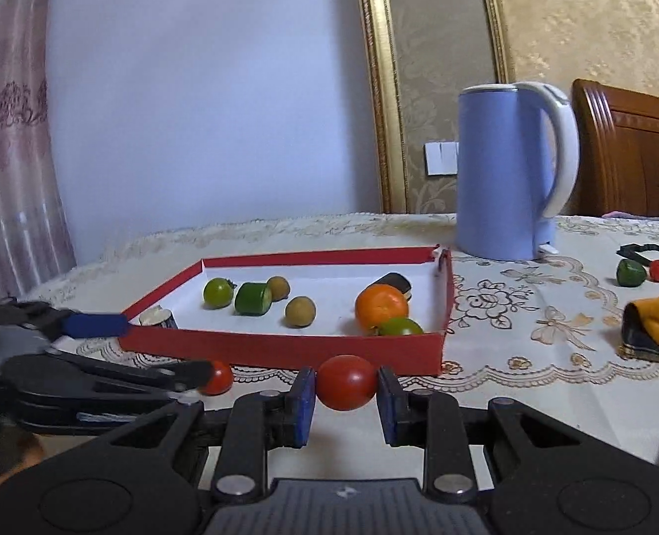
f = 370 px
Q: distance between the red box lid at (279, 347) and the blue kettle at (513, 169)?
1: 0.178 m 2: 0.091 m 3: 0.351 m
3
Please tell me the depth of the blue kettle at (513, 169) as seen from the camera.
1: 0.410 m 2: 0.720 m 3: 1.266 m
1
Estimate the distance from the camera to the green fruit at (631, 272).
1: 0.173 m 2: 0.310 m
2
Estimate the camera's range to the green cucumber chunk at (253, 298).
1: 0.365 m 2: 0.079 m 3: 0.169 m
1
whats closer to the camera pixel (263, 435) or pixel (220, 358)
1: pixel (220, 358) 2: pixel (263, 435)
2
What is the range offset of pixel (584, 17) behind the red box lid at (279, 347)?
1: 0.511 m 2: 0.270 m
1
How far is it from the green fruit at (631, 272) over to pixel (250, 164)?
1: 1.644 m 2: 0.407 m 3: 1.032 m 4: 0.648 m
3
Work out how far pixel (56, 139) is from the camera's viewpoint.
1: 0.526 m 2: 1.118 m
2
